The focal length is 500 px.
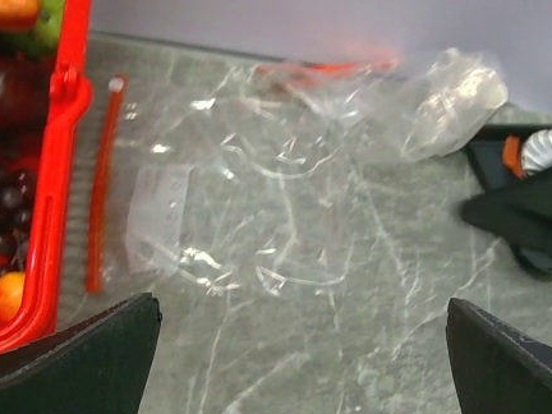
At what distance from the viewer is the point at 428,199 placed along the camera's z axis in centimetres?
63.7

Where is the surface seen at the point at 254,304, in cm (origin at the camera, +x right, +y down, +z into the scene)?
(-2.0, 9.8, 49.8)

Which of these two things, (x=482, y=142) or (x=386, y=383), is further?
(x=482, y=142)

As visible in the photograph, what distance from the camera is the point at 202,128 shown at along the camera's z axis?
60.1cm

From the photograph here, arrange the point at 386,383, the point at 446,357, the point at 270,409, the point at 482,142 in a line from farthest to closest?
the point at 482,142, the point at 446,357, the point at 386,383, the point at 270,409

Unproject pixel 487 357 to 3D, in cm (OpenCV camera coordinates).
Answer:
(4.7, 3.4, 10.6)

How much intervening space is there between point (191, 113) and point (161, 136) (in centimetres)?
5.1

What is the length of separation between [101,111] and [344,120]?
0.29 m

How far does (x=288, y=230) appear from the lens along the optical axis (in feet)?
1.82

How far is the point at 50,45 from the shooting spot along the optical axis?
0.50m

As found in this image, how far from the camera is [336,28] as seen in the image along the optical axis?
686mm

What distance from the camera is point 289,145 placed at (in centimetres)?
62.2

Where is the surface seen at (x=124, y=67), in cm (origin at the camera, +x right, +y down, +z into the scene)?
(-17.6, -16.3, 62.0)

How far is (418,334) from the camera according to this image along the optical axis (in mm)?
526

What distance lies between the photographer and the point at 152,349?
0.473ft

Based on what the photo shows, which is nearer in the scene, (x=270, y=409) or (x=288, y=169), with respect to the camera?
(x=270, y=409)

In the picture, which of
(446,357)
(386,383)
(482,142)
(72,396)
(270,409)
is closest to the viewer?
(72,396)

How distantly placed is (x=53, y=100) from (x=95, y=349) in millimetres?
202

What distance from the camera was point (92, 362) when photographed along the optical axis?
0.356 feet

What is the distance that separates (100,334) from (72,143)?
0.17m

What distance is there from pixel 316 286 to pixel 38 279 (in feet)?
1.13

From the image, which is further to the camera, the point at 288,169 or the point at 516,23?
the point at 516,23

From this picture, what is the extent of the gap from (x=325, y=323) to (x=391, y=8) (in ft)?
1.38
